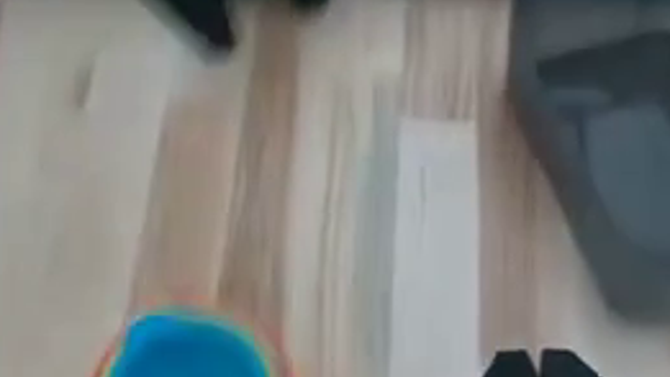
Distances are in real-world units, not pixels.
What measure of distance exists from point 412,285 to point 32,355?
187mm

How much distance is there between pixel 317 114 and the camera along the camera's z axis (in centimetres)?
47.9

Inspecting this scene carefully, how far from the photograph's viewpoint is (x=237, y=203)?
17.72 inches

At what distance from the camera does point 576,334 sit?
40.3 centimetres

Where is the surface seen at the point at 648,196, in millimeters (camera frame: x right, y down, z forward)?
(174, 4, 440)

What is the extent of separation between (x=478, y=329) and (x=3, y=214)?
253 millimetres

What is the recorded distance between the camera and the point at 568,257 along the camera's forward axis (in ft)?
1.398

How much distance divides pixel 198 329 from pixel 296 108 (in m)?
0.171

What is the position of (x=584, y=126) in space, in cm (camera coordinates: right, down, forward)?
(14.5, -3.6, 46.7)

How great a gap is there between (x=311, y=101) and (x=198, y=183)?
80 mm

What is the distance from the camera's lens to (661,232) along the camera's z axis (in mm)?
428

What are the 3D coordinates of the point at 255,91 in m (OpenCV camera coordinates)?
(-0.043, -0.055, 0.488)

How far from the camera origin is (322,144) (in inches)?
18.41

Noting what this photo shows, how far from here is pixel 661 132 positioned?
18.20 inches

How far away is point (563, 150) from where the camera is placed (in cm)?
40.8

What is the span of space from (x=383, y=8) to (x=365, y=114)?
79mm

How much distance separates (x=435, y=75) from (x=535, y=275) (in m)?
0.139

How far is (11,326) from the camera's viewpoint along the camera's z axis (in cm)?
41.9
